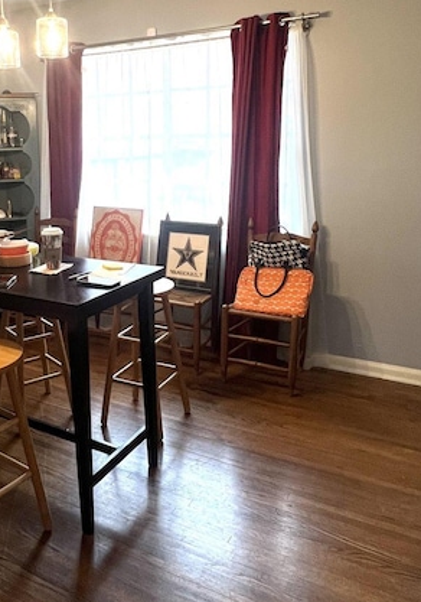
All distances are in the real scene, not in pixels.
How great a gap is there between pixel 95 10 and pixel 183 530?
335 centimetres

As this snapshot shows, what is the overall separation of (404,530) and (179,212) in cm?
228

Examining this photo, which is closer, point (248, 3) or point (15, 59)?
point (15, 59)

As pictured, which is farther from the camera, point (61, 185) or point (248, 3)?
point (61, 185)

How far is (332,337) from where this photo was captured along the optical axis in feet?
11.1

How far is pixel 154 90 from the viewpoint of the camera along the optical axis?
3.39m

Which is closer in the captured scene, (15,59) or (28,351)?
(15,59)

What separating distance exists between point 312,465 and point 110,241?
1967mm

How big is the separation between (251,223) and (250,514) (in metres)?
1.68

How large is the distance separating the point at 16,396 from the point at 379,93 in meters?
2.46

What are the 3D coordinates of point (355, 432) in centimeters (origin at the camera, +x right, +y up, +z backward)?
(72, -61, -283)

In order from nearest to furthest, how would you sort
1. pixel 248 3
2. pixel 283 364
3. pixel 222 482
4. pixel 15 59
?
1. pixel 15 59
2. pixel 222 482
3. pixel 248 3
4. pixel 283 364

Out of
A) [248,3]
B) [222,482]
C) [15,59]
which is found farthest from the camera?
[248,3]

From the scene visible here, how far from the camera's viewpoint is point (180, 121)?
3404mm

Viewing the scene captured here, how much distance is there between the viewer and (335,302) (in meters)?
3.31

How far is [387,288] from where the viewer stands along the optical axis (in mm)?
3148

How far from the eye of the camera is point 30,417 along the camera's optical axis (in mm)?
2790

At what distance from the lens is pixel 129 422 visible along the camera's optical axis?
288 cm

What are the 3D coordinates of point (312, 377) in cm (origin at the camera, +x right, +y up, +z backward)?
(61, -41, -336)

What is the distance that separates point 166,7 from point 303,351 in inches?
97.5

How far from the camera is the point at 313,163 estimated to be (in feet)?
10.2

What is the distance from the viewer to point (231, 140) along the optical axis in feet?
10.5

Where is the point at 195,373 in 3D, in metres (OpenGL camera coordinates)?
(-0.11, -0.41, -3.40)
